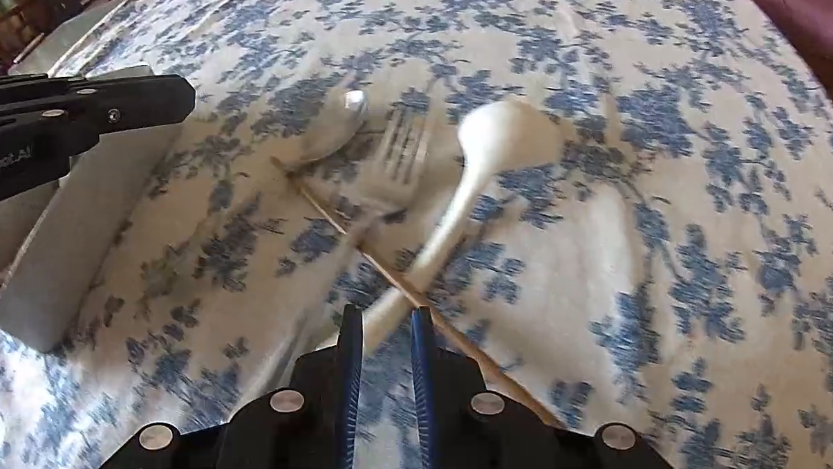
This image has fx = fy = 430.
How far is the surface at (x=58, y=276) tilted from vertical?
1 deg

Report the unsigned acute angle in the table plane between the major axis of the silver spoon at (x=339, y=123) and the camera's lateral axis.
70 deg

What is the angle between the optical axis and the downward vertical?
35 deg

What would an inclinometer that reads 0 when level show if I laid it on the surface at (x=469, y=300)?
0 deg

